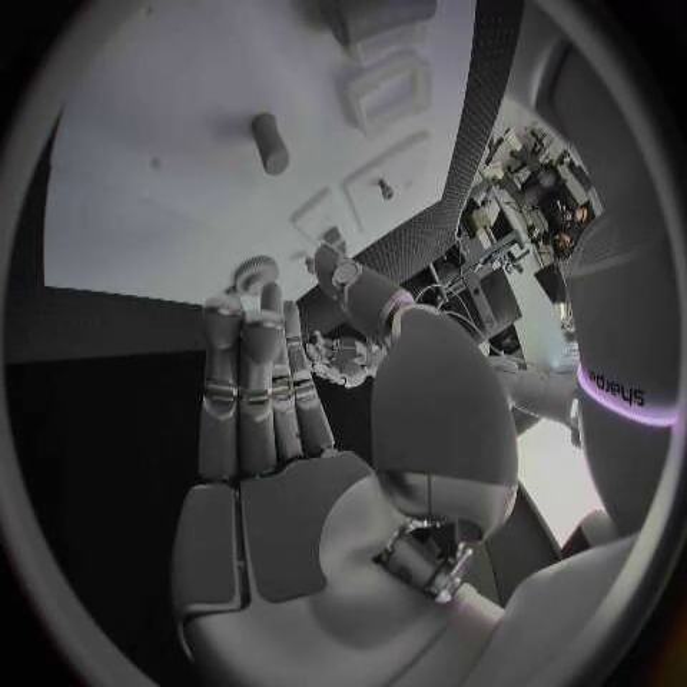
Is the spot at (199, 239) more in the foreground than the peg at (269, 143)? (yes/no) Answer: No
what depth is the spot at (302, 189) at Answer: About 17.0 cm
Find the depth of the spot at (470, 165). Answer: About 23.5 cm
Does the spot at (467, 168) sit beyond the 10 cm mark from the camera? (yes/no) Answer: Yes
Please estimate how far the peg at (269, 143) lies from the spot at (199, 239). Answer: About 11.6 cm
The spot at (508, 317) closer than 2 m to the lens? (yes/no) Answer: Yes
